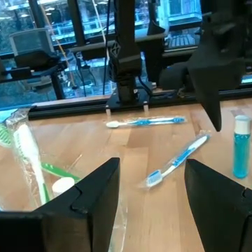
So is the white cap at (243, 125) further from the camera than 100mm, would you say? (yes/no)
yes
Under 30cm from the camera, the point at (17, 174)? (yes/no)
no
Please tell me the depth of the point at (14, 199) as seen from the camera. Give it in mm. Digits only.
374
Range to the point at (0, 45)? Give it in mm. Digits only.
3362
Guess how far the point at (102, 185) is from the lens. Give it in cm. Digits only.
7.5
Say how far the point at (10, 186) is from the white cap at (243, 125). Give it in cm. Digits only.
39.6
